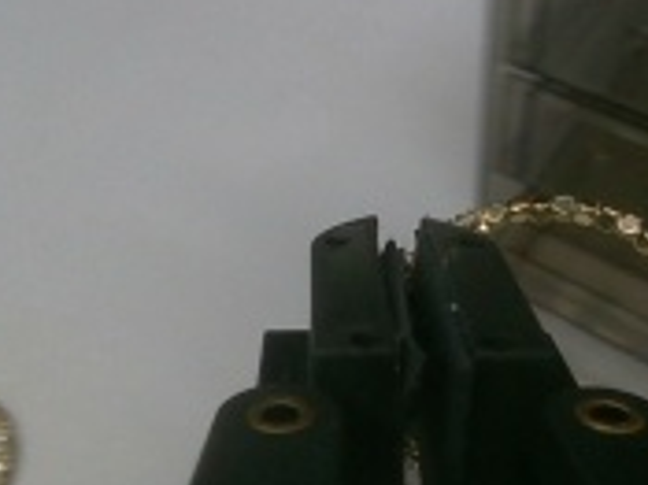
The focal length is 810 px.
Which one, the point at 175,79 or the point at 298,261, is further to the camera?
the point at 175,79

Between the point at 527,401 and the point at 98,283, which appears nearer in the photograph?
the point at 527,401

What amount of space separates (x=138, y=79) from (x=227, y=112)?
3.9 centimetres

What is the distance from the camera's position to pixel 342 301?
87 mm

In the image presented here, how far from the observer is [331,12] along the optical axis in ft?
0.954

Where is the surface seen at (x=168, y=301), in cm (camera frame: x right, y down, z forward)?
(-4.4, 1.7, 22.7)

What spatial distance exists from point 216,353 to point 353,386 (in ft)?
0.465

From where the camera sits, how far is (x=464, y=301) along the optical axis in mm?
83

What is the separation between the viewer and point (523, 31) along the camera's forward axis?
0.153 meters

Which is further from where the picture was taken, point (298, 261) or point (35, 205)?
point (35, 205)

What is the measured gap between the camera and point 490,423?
0.075 metres

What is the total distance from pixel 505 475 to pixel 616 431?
0.013 m

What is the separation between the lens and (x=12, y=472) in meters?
0.203

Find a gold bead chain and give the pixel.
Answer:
(646, 249)

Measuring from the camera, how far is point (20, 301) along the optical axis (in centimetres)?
23.3

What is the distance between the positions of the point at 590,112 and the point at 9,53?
8.87 inches

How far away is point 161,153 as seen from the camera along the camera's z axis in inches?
10.26

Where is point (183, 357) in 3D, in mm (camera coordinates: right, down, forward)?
(-38, 31, 216)
